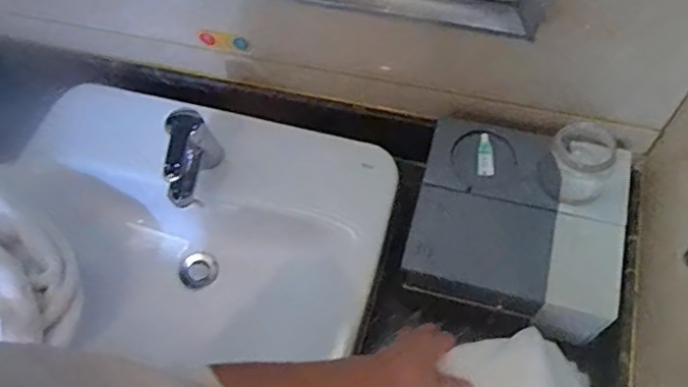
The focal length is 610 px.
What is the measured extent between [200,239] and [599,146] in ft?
1.852

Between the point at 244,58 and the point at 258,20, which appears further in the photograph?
the point at 244,58

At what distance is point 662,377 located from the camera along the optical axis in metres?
0.721

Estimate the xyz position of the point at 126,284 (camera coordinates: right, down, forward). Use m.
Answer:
(-0.320, 0.134, 0.898)

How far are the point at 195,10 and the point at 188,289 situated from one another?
40.2 centimetres

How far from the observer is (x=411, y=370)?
60.7 cm

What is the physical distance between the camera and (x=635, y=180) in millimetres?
754

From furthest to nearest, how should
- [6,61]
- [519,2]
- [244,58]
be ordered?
[6,61] → [244,58] → [519,2]

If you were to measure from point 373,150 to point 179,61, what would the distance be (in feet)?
1.061

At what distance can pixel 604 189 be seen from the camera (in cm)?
75.0

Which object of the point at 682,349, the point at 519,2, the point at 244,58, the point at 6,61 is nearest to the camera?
the point at 519,2

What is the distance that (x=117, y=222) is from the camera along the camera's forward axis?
891mm

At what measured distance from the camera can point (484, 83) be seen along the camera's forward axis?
0.746 meters

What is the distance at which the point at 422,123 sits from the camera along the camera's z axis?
841mm

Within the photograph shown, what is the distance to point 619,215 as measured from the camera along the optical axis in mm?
743

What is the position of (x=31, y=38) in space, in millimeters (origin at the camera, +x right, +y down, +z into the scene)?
(-479, -238, 937)

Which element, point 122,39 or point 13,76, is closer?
point 122,39

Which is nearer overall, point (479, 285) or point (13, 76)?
point (479, 285)

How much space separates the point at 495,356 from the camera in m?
0.685

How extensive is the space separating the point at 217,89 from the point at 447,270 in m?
0.451

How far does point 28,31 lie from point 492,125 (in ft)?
2.308

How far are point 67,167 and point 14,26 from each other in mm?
249

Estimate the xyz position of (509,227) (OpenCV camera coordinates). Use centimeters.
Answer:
(20.5, 4.2, 75.6)
